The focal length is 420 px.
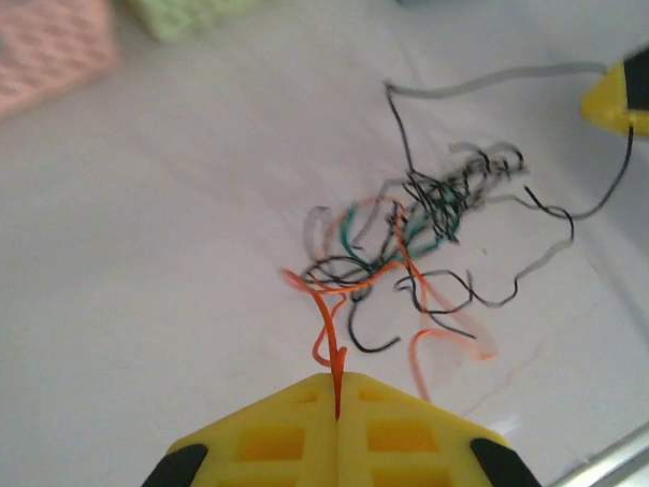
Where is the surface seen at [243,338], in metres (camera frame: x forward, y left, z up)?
(0.276, 0.053, -0.061)

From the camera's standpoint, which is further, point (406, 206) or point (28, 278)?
point (406, 206)

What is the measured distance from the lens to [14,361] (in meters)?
0.25

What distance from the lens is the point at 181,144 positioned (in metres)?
0.30

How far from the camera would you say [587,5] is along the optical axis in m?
0.42

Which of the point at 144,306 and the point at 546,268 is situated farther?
the point at 546,268

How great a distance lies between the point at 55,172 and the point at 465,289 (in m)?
0.30

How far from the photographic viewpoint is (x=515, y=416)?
0.29m

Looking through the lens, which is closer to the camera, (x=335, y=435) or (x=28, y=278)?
(x=335, y=435)

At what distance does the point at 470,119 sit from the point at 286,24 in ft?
0.57

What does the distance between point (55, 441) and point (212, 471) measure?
0.24 meters

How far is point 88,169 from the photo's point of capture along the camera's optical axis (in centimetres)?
28.8

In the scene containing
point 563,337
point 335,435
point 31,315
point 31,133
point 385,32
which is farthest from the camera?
point 385,32

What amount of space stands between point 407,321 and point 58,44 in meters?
0.29

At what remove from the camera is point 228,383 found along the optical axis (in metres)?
0.27

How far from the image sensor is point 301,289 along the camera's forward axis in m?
0.29

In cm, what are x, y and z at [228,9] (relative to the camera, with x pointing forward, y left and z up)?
(33.2, 7.6, 18.6)

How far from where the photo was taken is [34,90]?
0.28 meters

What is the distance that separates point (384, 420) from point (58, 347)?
25.3 centimetres

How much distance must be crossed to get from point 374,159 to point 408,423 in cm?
27.5

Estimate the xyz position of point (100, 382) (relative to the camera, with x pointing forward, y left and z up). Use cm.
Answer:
(25.5, 13.5, -8.3)

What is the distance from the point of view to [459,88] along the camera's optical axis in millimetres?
362

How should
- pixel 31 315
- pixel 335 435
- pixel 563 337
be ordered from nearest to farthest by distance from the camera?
pixel 335 435, pixel 31 315, pixel 563 337
